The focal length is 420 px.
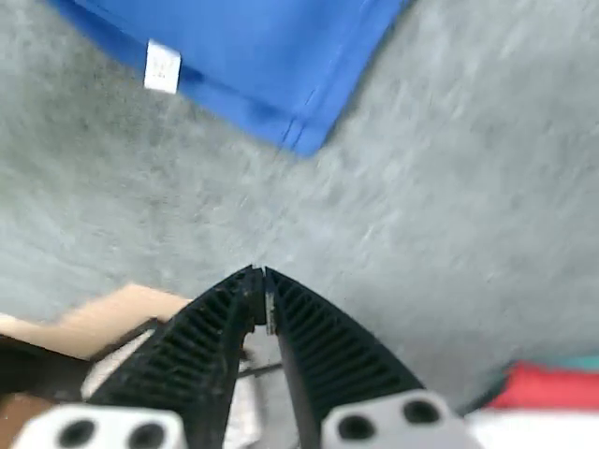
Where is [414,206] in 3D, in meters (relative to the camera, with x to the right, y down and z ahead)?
(0.064, -0.007, 0.228)

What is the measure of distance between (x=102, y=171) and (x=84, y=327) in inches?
4.19

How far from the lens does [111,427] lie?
0.072 metres

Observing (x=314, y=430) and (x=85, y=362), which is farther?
(x=85, y=362)

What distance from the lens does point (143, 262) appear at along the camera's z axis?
0.248 m

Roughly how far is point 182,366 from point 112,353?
0.707 feet

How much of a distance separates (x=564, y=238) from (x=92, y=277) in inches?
10.56

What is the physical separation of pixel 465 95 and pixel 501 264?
0.096 m

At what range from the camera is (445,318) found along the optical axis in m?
0.253

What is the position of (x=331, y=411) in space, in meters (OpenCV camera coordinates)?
(0.007, 0.036, 0.080)

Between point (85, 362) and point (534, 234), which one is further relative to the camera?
point (85, 362)

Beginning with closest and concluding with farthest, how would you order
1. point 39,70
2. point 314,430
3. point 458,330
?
point 314,430
point 39,70
point 458,330

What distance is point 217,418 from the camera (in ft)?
0.288

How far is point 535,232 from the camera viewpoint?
230 millimetres

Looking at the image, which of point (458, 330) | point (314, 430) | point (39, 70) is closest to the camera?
point (314, 430)

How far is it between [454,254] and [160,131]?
6.74 inches

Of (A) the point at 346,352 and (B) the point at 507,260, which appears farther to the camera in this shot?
(B) the point at 507,260

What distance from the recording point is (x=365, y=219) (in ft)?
0.760

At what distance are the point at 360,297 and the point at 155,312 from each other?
0.125 m

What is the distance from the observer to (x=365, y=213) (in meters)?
0.230

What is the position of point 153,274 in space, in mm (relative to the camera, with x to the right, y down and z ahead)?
(-83, 33, 251)

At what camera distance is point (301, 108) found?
0.692 ft

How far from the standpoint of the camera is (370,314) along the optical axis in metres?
0.254
